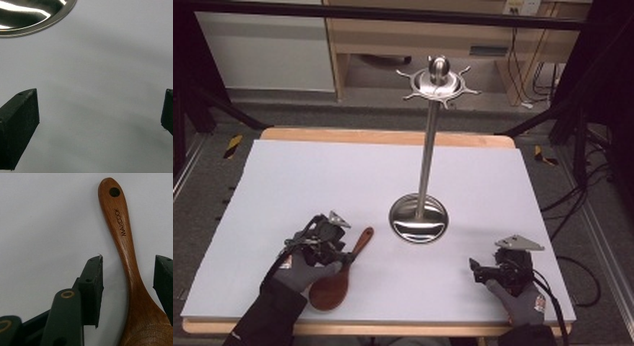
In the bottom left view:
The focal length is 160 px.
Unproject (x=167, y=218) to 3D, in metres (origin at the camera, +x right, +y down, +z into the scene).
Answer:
(0.076, -0.038, 0.136)

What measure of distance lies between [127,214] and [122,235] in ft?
0.065

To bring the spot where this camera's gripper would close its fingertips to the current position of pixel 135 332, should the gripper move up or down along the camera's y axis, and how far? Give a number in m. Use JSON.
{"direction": "down", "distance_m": 0.048}

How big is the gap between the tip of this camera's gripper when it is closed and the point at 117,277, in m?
0.022

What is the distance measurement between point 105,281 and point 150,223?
6.8 cm

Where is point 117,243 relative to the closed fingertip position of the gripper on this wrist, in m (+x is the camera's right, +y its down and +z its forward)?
(-0.003, -0.019, 0.018)

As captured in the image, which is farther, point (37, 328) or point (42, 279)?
point (42, 279)

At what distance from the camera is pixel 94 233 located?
13.9cm

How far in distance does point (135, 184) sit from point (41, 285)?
0.126 m

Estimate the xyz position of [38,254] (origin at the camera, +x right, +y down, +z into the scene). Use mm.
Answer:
(-40, -4, 140)

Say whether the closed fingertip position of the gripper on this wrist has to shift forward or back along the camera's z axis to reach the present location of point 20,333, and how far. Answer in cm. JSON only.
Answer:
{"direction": "back", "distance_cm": 4.9}

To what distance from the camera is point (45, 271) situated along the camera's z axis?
0.136 meters

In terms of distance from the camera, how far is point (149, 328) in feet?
0.357

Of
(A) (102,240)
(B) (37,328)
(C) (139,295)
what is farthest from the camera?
(A) (102,240)

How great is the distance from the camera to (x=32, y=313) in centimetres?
13.0

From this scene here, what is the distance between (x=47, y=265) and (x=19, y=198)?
69 millimetres

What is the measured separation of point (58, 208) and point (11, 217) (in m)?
0.041

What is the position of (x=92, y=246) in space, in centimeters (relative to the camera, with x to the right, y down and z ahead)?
(0.6, -1.2, 13.7)

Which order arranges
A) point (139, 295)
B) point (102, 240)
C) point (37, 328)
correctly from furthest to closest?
point (102, 240)
point (139, 295)
point (37, 328)

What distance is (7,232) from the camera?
147 mm

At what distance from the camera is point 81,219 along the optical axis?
14.3cm

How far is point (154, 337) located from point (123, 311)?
0.029m

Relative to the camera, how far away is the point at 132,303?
0.380 ft

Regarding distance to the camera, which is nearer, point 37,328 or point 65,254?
point 37,328

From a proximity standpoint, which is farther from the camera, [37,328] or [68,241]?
[68,241]

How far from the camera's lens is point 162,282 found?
83mm

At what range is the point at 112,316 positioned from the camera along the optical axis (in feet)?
0.405
